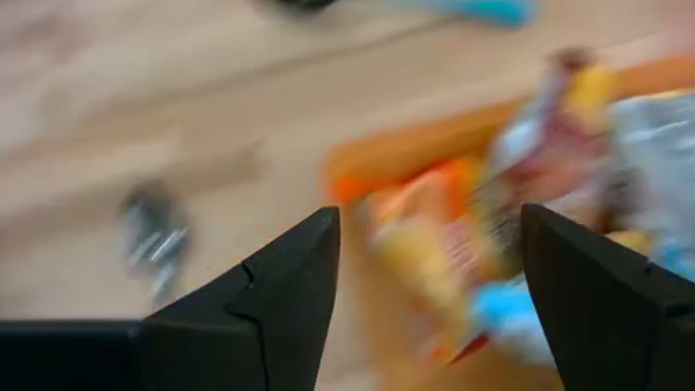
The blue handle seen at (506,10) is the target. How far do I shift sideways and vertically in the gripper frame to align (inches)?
You'd move 2.9 in right and 1.4 in up.

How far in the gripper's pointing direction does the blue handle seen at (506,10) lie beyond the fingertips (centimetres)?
About 25.2 cm along the axis.

